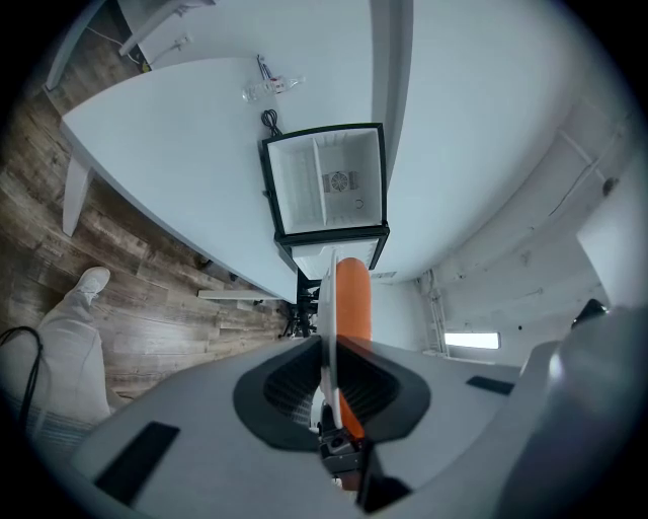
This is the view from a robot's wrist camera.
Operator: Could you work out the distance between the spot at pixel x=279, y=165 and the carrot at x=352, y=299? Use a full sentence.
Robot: The real-world distance between the spot at pixel x=279, y=165 and the carrot at x=352, y=299 is approximately 67.8 cm.
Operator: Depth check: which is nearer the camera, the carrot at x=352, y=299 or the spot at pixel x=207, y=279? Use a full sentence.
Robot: Out of the carrot at x=352, y=299 and the spot at pixel x=207, y=279, closest to the camera is the carrot at x=352, y=299.
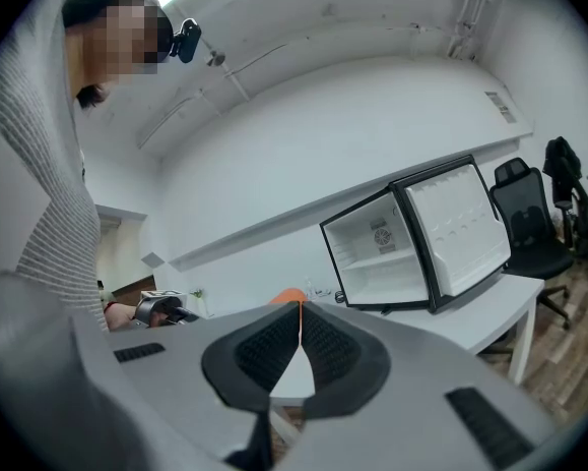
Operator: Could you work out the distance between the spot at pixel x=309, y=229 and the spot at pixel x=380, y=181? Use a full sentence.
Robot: The real-world distance between the spot at pixel x=309, y=229 and the spot at pixel x=380, y=181 is approximately 71.3 cm.
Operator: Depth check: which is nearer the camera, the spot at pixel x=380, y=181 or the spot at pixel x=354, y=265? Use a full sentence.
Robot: Out of the spot at pixel x=380, y=181 and the spot at pixel x=354, y=265, closest to the camera is the spot at pixel x=354, y=265.
